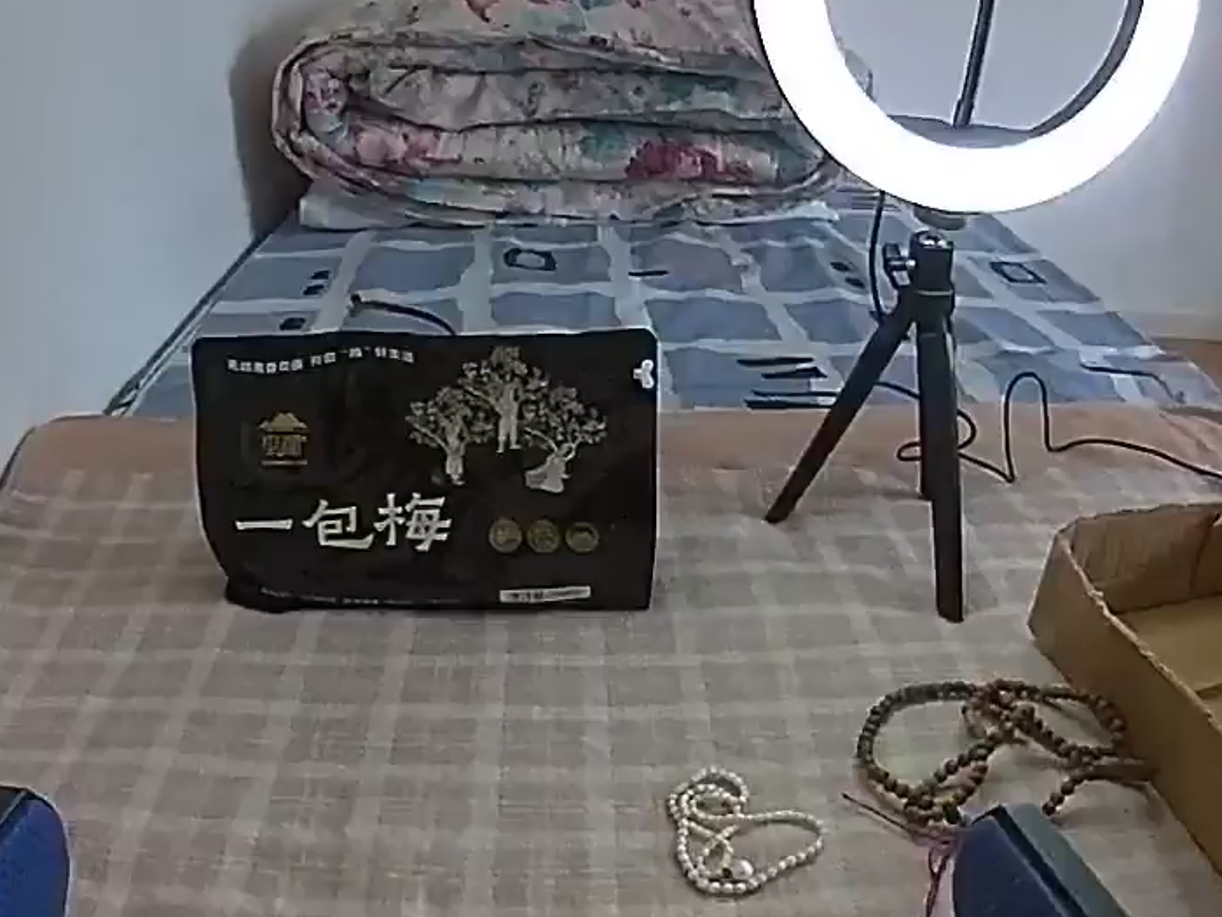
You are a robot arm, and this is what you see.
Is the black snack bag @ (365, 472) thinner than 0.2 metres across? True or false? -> true
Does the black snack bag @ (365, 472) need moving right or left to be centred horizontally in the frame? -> right
